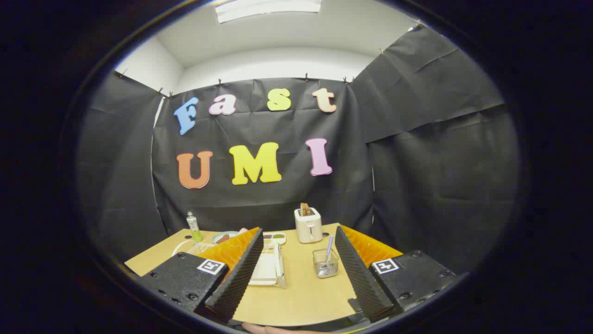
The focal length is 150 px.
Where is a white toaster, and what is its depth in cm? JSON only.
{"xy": [308, 225], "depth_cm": 65.5}
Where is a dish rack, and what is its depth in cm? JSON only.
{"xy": [271, 266], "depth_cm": 44.3}
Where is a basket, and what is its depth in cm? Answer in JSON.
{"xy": [325, 263], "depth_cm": 36.0}
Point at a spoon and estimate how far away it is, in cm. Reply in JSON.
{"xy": [330, 245], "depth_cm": 43.0}
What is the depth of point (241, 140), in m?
0.971
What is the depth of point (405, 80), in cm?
53.7
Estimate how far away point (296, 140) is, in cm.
103.8
